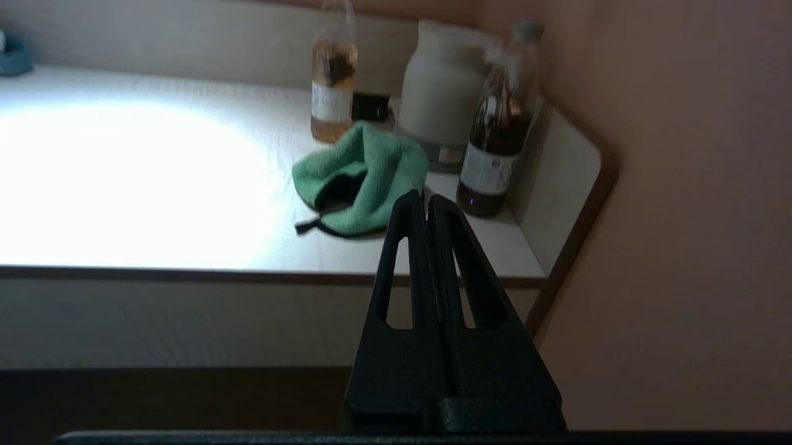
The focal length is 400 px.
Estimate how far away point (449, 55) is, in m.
0.508
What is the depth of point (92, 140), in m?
0.539
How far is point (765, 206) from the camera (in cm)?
24.8
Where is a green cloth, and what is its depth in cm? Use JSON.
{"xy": [367, 170], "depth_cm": 48.9}
